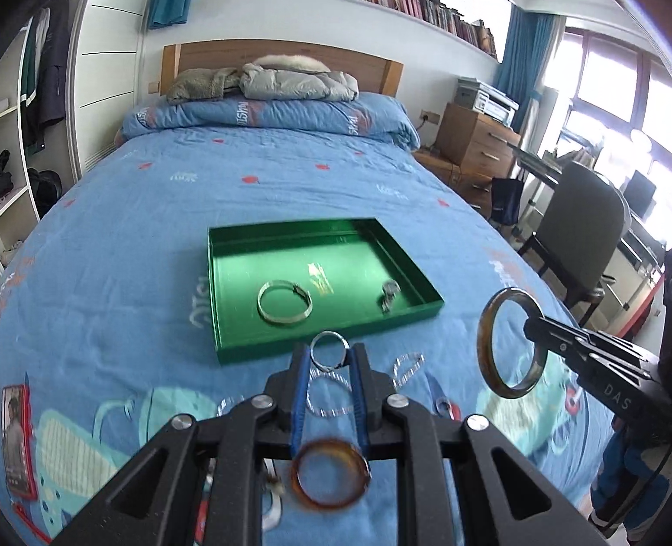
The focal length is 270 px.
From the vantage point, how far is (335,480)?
19.4 cm

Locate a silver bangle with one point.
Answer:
[284, 302]

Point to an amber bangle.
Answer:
[330, 474]

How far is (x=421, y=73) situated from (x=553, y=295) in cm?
174.7

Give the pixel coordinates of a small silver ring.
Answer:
[330,350]

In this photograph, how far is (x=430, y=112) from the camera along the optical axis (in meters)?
1.664

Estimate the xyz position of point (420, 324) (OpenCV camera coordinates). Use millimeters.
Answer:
(118, 71, 351)

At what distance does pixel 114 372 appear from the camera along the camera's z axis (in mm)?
206

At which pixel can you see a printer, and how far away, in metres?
(484, 101), 1.347 metres

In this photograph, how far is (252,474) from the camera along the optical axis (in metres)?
0.047

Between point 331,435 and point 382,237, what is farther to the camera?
point 382,237

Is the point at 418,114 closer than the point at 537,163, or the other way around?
the point at 537,163

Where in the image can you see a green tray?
[230, 340]

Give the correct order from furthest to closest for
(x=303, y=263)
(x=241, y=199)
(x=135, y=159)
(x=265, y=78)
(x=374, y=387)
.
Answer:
(x=265, y=78) → (x=135, y=159) → (x=241, y=199) → (x=303, y=263) → (x=374, y=387)

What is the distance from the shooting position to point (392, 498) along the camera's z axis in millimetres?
183

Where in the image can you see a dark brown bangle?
[507, 344]

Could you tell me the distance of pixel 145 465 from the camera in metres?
0.042

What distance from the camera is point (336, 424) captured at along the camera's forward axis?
0.235 metres

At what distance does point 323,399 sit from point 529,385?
19.5 cm

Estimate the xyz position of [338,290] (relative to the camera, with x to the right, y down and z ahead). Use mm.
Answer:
(4, 24, 373)

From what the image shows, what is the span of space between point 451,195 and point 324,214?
1.861 feet

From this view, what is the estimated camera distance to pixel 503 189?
1524mm

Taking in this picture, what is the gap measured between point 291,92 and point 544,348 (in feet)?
4.284
